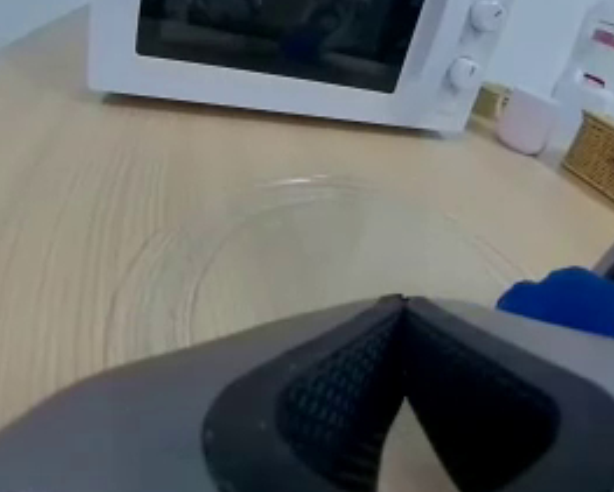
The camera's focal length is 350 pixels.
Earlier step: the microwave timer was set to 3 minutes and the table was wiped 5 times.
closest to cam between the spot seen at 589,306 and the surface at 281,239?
spot seen at 589,306
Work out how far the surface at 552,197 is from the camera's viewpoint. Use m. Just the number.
0.364
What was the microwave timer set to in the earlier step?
The microwave timer was set to 3 minutes.
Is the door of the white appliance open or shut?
The door of the white appliance is shut.
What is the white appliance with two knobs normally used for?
Heating food
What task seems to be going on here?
The gripper seems to be handling or cleaning around a clear glass plate on the table in front of a microwave.
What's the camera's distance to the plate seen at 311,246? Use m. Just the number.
0.237
